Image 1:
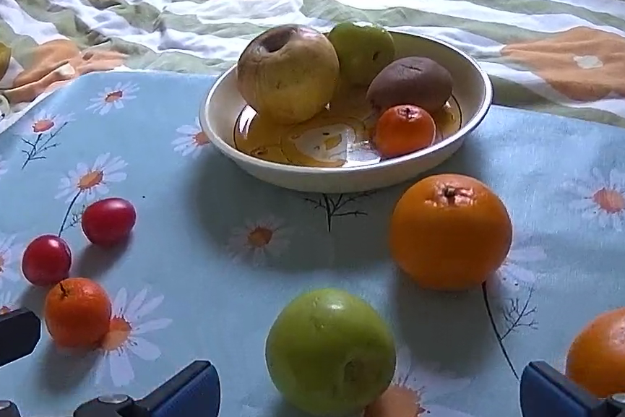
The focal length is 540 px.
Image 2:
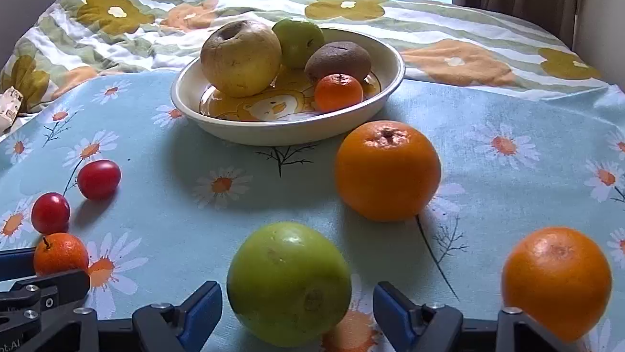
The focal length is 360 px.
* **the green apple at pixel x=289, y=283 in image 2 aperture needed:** 1.8 in.
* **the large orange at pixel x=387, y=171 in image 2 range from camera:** 7.0 in.
